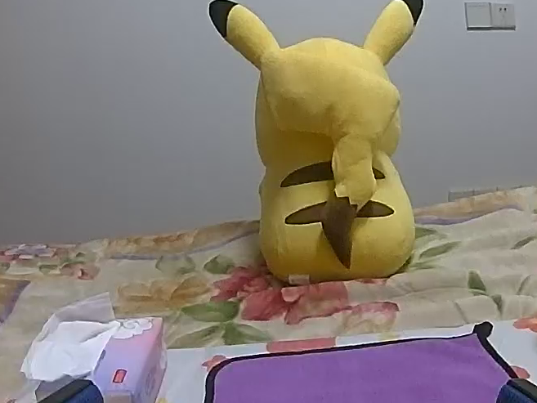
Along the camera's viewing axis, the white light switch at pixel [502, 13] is 1817 mm out.
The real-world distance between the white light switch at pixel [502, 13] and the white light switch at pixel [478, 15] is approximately 85 mm.
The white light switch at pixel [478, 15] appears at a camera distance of 1816 mm.
